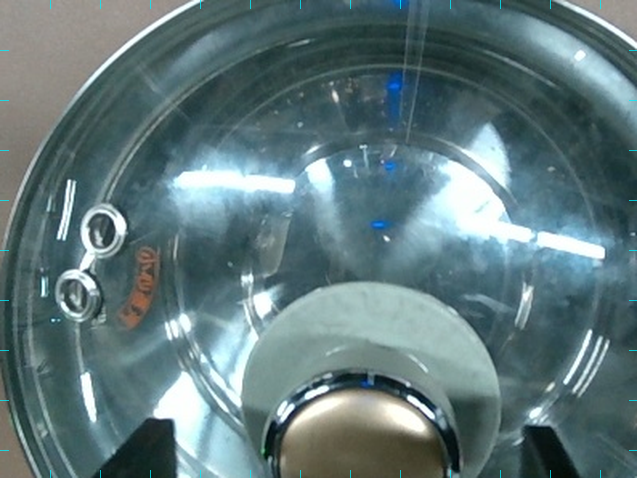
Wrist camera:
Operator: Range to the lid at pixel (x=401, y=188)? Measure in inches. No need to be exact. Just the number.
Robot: 8
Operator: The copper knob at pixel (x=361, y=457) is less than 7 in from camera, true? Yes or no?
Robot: Yes.
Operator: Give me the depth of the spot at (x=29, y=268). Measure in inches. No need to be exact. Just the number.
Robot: 8
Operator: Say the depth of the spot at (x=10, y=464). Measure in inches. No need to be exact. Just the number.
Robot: 15
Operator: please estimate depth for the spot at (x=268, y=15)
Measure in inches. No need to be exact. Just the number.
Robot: 7
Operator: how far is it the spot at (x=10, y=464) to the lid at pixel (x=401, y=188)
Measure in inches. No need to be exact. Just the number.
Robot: 12
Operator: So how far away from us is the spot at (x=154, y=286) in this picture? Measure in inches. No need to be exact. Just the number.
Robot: 8
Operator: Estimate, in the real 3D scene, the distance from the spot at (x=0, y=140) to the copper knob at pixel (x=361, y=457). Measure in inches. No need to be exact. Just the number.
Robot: 11
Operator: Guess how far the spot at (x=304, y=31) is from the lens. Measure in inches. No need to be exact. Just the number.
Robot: 7
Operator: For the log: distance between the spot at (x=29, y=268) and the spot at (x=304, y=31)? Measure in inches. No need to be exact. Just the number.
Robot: 4
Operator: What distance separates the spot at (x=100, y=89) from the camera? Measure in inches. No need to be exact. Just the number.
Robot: 7
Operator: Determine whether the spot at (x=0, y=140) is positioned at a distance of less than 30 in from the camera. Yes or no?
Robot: Yes.
